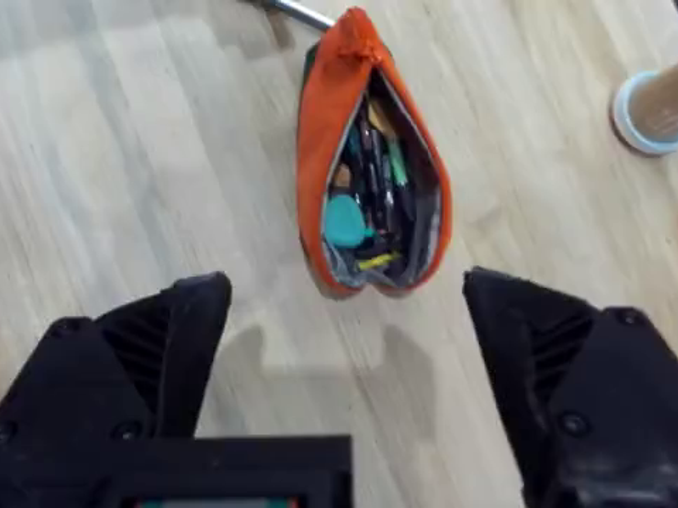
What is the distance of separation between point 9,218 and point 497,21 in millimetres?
462

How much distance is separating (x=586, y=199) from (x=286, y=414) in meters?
0.34

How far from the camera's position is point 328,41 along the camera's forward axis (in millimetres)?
414

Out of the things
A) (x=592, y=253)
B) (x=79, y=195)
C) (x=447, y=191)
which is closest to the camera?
(x=447, y=191)

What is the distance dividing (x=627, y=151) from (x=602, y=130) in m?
0.03

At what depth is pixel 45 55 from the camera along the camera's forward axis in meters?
0.42

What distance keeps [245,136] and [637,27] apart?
0.41 meters

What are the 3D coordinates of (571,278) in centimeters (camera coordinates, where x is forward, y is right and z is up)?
(47.0, 21.2, -2.3)

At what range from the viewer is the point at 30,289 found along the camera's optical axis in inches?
15.75

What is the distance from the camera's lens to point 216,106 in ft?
1.44

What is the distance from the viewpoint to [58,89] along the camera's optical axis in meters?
0.42

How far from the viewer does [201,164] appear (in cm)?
43.2

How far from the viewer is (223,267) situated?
0.42m

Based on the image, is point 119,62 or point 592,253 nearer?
point 119,62

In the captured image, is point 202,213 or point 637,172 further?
point 637,172

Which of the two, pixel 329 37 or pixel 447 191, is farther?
pixel 329 37

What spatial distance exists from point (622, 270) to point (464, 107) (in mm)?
211

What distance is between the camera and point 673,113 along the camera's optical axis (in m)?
0.44

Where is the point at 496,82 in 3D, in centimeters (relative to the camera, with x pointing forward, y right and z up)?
(48.3, 14.8, 16.2)

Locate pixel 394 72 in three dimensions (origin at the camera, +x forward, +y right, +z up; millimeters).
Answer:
(368, 40, 130)

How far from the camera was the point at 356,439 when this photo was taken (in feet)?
1.39

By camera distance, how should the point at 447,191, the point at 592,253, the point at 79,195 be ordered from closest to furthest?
the point at 447,191
the point at 79,195
the point at 592,253

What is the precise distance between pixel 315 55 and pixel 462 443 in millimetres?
352
